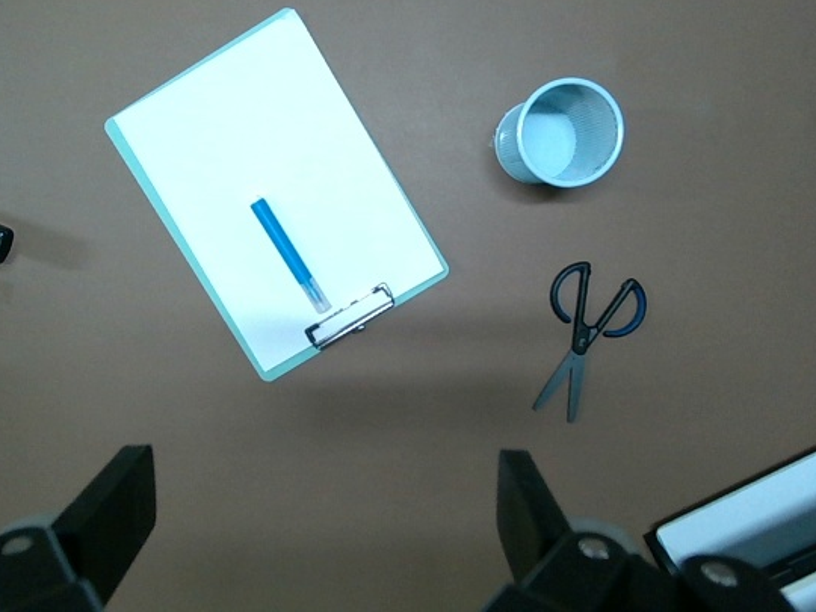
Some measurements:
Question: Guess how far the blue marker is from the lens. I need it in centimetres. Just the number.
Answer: 57.4

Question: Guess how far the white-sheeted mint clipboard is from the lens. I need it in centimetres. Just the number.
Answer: 57.9

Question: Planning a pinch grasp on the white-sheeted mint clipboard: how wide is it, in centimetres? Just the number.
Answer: 22.1

